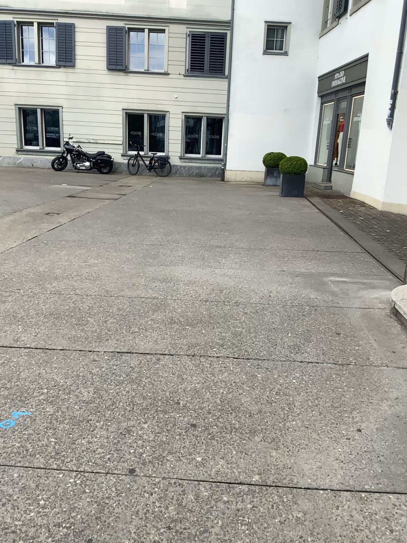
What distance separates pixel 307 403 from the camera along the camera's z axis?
2.50m

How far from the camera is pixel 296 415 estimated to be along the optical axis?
2.39m

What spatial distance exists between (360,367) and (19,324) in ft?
8.16

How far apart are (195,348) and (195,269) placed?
1834mm

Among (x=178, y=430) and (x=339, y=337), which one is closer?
(x=178, y=430)

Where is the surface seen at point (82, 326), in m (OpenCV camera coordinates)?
(-0.91, 0.46, 3.43)

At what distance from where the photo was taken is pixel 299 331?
3.49 metres

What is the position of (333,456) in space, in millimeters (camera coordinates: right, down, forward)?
(601, 879, 2088)

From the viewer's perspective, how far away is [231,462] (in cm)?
204

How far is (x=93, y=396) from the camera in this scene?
2514mm

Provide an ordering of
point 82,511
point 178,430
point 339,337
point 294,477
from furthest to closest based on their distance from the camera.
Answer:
point 339,337
point 178,430
point 294,477
point 82,511

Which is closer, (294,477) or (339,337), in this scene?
(294,477)

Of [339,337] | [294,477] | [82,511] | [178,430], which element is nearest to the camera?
[82,511]

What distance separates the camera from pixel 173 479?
6.33 ft

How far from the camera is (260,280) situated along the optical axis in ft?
15.2

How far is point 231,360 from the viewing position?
117 inches

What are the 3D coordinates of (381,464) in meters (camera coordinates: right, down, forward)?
(0.81, 0.90, 2.05)

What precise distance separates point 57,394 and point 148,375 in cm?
54

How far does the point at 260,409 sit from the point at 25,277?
2.97 m

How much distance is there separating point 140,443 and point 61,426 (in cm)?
42

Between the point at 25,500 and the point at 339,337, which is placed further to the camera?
the point at 339,337

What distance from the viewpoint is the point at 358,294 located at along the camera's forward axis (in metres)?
4.28

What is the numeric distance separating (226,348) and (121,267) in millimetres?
2078
